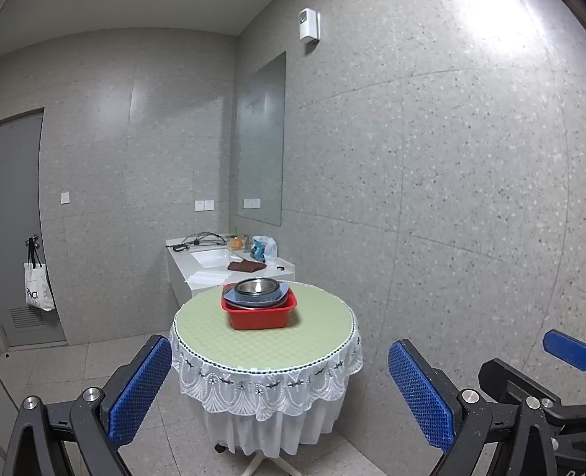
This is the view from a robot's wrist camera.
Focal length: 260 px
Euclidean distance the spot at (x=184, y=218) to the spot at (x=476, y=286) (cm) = 209.0
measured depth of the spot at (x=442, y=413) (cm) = 6.0
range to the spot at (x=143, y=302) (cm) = 195.1
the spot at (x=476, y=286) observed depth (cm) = 62.5
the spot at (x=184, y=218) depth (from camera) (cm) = 206.7
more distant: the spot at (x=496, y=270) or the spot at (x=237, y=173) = spot at (x=237, y=173)
